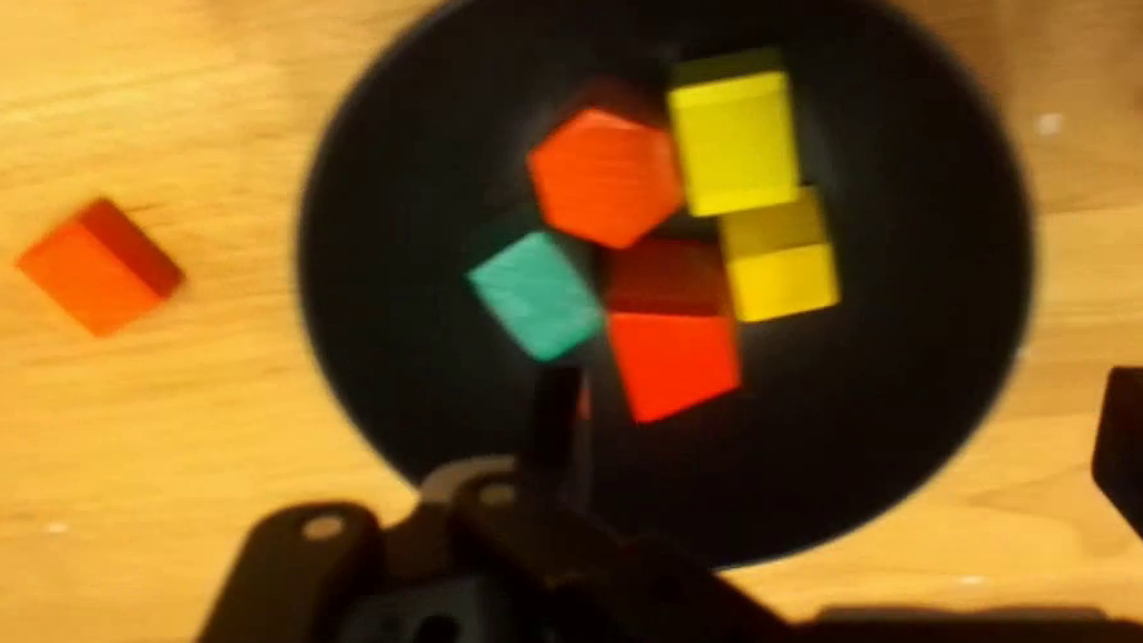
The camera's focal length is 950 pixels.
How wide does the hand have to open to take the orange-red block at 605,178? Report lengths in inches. approximately 1.6 in
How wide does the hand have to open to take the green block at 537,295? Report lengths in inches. approximately 1.1 in
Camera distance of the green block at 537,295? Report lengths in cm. approximately 25.6 cm
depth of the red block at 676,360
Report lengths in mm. approximately 255 mm
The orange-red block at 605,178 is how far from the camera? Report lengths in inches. approximately 9.6 in
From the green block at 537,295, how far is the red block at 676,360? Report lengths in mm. approximately 41 mm
